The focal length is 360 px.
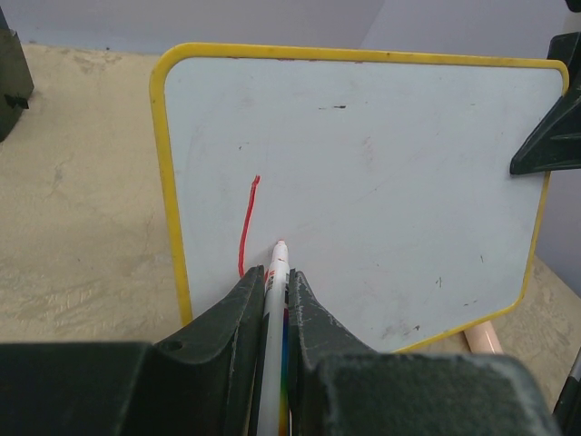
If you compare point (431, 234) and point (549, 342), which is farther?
point (549, 342)

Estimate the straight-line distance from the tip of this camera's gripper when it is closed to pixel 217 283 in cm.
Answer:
5.2

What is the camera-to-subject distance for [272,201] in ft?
0.616

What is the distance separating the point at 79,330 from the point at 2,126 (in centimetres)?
21.6

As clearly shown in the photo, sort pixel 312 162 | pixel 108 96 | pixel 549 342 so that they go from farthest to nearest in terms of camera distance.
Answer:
pixel 549 342 > pixel 108 96 > pixel 312 162

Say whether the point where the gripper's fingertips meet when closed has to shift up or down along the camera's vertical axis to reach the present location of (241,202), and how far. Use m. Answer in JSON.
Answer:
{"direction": "up", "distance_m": 0.034}

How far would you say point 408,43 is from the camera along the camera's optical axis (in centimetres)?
78.7

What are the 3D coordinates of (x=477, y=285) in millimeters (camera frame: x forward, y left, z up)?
(287, -148, -53)

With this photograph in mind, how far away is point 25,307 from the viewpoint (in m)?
0.254

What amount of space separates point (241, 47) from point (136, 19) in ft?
1.564

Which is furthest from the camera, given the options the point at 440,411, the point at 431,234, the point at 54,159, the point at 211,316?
the point at 54,159

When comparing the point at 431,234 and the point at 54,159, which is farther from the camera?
the point at 54,159

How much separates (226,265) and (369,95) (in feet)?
0.395

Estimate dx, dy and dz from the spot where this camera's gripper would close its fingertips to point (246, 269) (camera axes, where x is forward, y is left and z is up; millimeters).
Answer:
(44, 19, -2)

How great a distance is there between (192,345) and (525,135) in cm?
28.5

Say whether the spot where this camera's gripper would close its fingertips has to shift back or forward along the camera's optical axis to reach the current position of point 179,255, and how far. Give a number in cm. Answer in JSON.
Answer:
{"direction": "forward", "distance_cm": 2.6}

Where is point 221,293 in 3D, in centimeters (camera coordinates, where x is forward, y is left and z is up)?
(19.0, 4.0, -3.9)

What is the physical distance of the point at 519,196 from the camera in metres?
0.280

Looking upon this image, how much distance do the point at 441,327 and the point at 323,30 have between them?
0.688 metres

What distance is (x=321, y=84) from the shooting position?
18.1cm

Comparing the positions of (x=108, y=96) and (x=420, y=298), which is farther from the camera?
(x=108, y=96)

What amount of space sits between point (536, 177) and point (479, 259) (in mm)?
82

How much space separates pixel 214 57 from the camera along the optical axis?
156mm

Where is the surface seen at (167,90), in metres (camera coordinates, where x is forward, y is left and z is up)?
(0.152, 0.056, 0.056)

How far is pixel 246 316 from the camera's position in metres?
0.094

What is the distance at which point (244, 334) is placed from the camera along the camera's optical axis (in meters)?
0.086

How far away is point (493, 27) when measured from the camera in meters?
0.660
